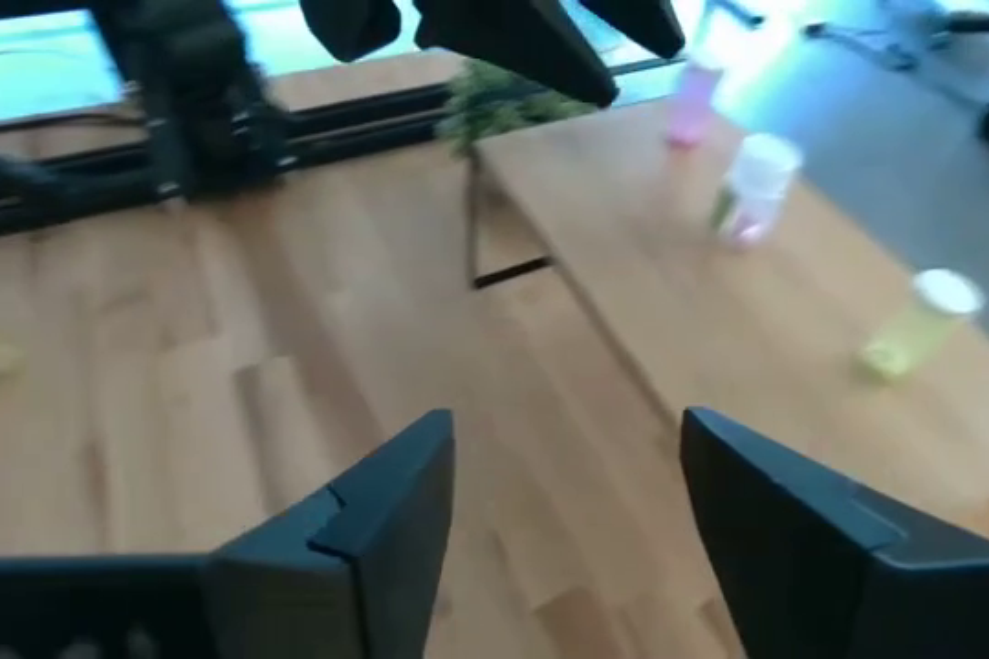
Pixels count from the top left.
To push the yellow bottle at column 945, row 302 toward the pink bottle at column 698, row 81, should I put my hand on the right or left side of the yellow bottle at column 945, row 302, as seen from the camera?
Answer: right
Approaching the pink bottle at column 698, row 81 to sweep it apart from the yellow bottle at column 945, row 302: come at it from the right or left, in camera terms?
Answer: right
